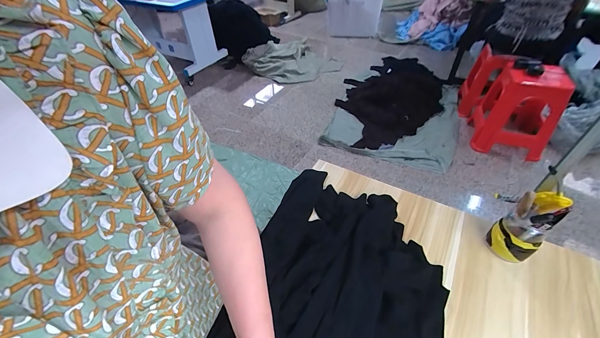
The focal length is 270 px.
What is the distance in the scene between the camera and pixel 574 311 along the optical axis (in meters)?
0.53

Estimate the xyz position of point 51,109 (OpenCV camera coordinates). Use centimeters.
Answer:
(-14.0, -3.4, 15.4)

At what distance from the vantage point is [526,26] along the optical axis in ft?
5.98

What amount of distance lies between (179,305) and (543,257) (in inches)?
28.93

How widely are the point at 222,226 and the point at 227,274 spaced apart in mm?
59

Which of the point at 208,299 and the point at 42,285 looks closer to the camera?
the point at 42,285

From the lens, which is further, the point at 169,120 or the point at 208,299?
the point at 208,299

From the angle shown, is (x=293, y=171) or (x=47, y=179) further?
(x=293, y=171)

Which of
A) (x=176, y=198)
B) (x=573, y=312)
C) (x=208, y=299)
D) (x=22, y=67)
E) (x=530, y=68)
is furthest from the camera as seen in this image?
(x=530, y=68)

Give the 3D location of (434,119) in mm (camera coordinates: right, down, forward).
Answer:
(1076, -395, 2192)

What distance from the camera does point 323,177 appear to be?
0.77 meters

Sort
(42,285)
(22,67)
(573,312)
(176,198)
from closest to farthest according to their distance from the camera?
(22,67) < (42,285) < (176,198) < (573,312)

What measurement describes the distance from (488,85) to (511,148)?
2.200 ft

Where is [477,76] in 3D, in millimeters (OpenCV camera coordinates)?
(1466, -763, 2263)

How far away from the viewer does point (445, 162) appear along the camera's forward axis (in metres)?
1.87

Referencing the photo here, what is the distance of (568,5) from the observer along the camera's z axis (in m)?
1.75

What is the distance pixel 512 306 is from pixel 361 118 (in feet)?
6.11

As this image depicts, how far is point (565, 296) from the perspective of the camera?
1.806 feet

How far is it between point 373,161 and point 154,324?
69.56 inches

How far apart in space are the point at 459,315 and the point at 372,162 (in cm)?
140.3

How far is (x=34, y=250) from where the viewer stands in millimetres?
151

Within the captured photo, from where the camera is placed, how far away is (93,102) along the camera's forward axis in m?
0.16

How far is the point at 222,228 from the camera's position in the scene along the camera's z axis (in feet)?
1.05
